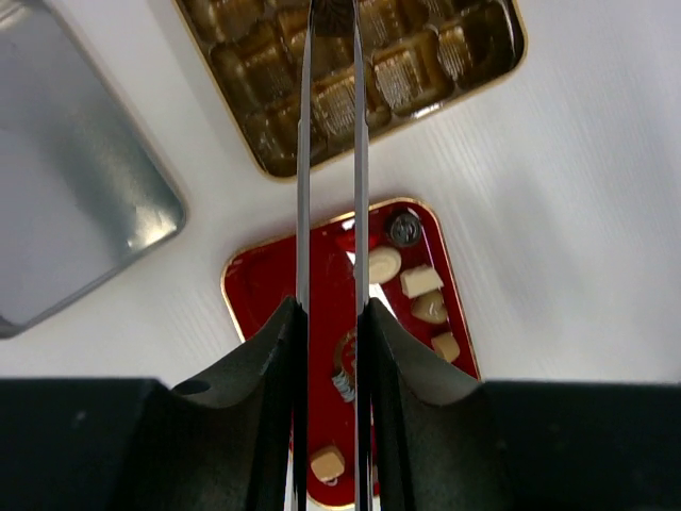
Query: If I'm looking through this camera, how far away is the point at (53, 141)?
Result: 12 inches.
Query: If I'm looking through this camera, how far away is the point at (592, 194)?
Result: 13 inches.
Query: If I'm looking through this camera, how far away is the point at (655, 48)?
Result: 12 inches.
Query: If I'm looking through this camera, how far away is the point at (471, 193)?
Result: 13 inches.
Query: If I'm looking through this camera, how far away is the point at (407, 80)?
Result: 11 inches.
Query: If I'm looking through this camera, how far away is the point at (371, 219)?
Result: 12 inches.
